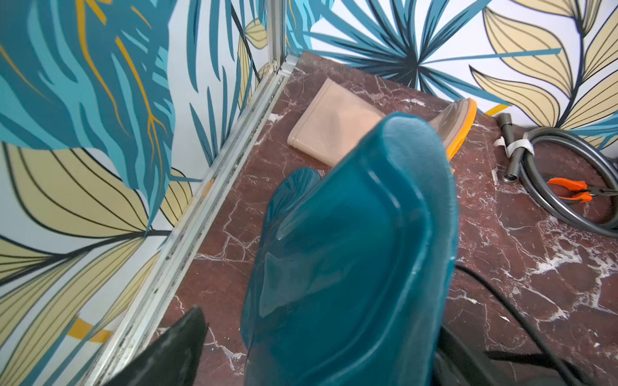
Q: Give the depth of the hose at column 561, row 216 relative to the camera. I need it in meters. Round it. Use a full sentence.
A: The z-distance from the camera to the hose at column 561, row 216 is 0.40 m.
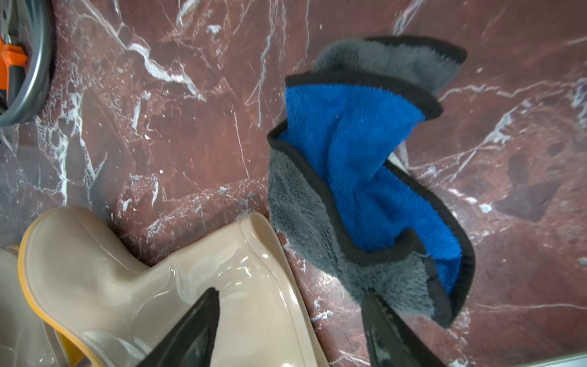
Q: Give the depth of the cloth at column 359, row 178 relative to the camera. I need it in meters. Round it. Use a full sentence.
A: The z-distance from the camera to the cloth at column 359, row 178 is 0.14 m.
